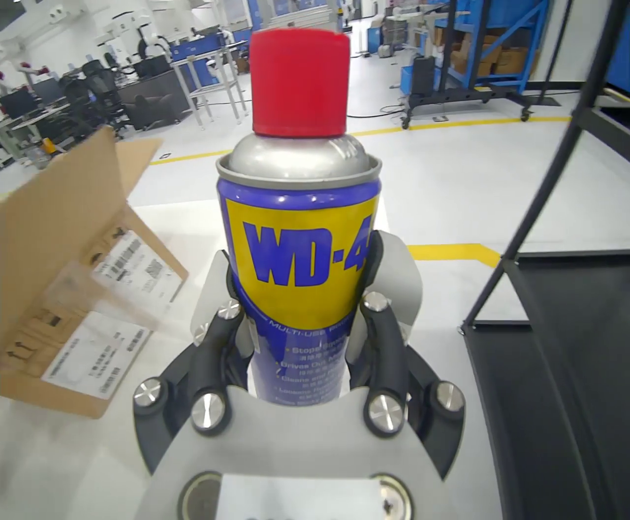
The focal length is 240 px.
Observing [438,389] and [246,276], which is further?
[246,276]

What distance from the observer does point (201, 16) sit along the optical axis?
425.3cm

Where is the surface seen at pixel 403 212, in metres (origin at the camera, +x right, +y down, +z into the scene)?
(0.559, -0.227, 1.377)

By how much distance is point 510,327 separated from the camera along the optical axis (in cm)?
80.6

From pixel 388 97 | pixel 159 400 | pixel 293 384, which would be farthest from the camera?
pixel 388 97

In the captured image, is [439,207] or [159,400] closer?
[159,400]

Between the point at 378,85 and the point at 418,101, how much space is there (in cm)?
143.0

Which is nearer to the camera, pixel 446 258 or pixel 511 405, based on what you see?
pixel 511 405

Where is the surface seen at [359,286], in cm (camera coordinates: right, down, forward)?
(2.1, 1.5, 9.8)

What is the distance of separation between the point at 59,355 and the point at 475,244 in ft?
4.738

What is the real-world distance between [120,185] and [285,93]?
291mm

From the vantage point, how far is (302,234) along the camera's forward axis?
0.243ft

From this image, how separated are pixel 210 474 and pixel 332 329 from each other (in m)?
0.062

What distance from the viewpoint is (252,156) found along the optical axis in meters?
0.074

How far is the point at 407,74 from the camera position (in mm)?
2622

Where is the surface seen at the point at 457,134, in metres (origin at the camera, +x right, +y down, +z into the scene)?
(1.225, -0.962, 1.848)

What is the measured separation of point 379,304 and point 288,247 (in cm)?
3.7

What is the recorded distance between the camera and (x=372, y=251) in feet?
0.328

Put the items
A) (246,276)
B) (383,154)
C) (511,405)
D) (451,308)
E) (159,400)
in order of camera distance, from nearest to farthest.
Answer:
(159,400)
(246,276)
(511,405)
(451,308)
(383,154)

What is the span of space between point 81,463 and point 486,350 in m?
1.044

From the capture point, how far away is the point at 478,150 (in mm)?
1636

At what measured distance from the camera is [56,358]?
0.228 meters

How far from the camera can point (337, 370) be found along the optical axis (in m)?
0.117
